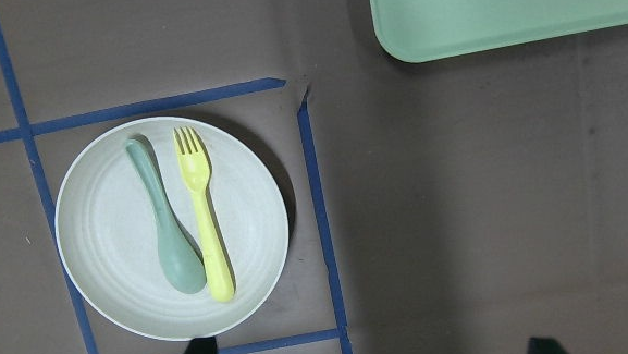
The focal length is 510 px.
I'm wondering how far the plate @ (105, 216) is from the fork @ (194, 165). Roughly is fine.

~100 mm

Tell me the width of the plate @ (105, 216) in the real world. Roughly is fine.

I'd estimate 200 mm.

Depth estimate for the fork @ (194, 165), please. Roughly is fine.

I'd estimate 441 mm.

